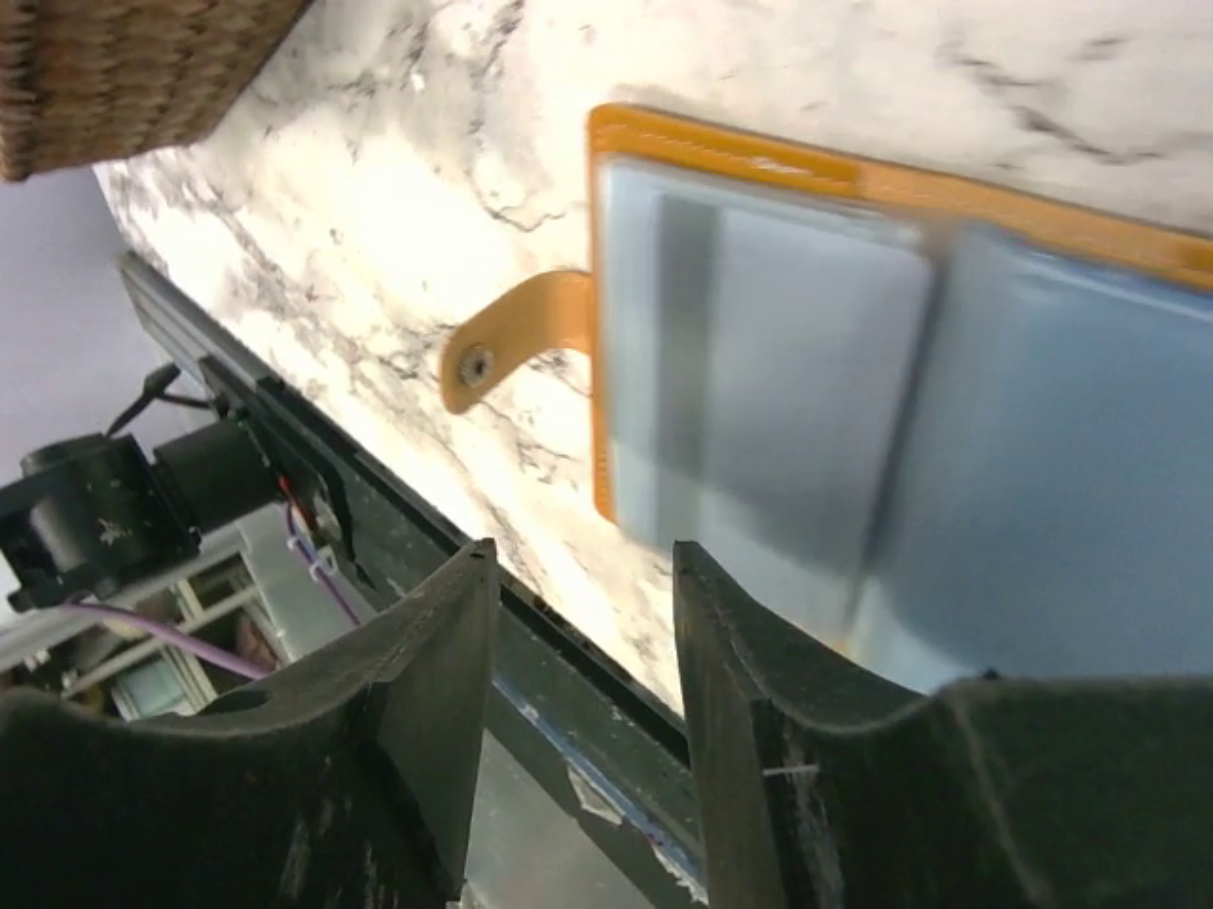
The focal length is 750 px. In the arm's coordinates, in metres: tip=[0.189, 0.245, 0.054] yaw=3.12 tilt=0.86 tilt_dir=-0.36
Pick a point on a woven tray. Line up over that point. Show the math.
Woven tray: at (107, 80)
Going straight down, the gripper lands at: (686, 493)
Offset right in the picture ≈ -0.198 m
Offset up in the picture ≈ 0.071 m
Picture right, in the arm's axes = (cos(yaw), sin(yaw)) = (cos(3.12), sin(3.12)) = (-1.000, 0.022)
Picture up, in the arm's axes = (-sin(yaw), cos(yaw)) = (-0.022, -1.000)
Move = offset right × picture right + offset up × picture up = -0.198 × (-1.000, 0.022) + 0.071 × (-0.022, -1.000) = (0.196, -0.075) m
New position = tip + move = (0.189, 0.245) + (0.196, -0.075) = (0.385, 0.170) m
Distance to move = √(0.196² + (-0.075)²) = 0.210 m
Already lined up (within 0.02 m)? 0.210 ≥ 0.02, so no
